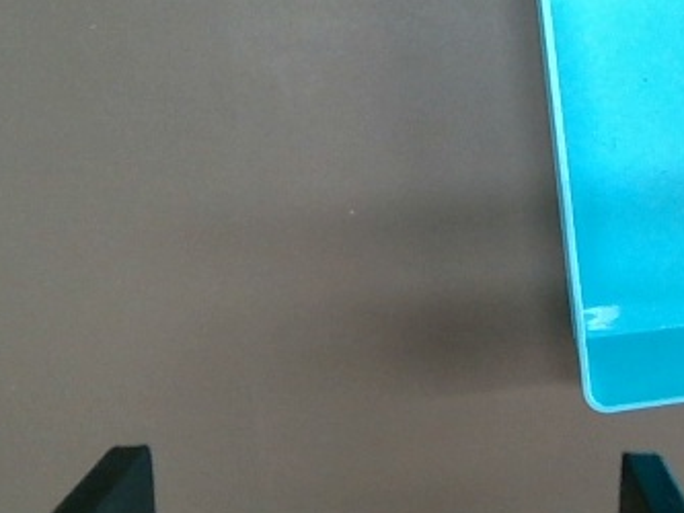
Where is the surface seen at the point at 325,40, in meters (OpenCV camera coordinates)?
(-0.011, -0.146, 0.530)

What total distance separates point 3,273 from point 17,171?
0.246 ft

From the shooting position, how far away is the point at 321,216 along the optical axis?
0.560m

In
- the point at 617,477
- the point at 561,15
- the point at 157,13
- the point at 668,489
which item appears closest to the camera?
the point at 668,489

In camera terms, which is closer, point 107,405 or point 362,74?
point 362,74

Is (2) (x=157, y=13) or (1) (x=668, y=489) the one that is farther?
(2) (x=157, y=13)

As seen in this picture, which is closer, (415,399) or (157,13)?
(157,13)

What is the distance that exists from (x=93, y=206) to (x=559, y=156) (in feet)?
1.071

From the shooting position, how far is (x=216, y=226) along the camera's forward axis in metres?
0.571

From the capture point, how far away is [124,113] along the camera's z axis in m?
0.560

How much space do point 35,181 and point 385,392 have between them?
11.25 inches

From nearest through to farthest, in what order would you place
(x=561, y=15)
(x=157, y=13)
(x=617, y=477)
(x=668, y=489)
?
(x=668, y=489) → (x=561, y=15) → (x=157, y=13) → (x=617, y=477)

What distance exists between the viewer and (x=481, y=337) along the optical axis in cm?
56.6

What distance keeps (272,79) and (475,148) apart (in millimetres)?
146

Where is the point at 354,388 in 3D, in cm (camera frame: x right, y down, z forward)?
(1.0, 9.4, 58.7)

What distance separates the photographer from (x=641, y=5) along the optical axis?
1.633 feet

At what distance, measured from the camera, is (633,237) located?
0.536 m

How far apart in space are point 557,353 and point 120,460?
1.491 feet

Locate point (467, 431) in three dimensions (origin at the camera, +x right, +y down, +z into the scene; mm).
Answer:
(92, 127, 584)

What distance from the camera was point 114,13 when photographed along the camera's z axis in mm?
544

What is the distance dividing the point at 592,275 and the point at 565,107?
12.0 centimetres

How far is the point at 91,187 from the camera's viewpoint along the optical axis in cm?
57.5

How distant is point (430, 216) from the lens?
0.550 m
